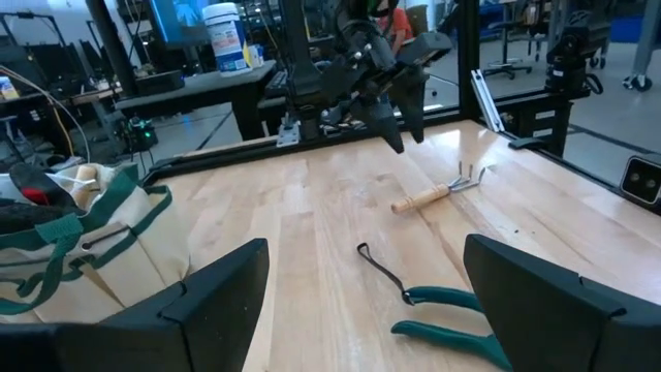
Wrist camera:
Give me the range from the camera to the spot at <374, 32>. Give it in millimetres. 387
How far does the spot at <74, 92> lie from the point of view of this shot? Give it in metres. 3.957
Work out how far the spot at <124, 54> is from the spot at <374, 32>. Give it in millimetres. 958
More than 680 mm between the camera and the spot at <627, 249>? No
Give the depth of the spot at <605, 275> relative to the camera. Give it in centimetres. 29.5
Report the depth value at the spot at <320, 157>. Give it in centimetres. 69.4
